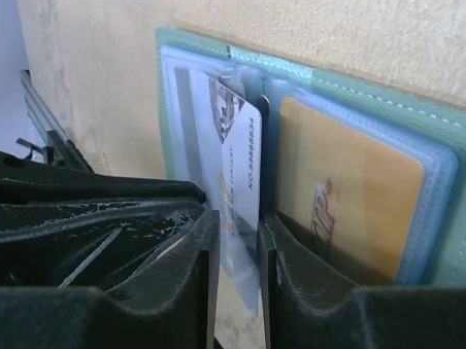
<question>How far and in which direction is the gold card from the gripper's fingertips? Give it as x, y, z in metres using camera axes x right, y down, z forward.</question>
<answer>[0.031, -0.012, -0.035]</answer>
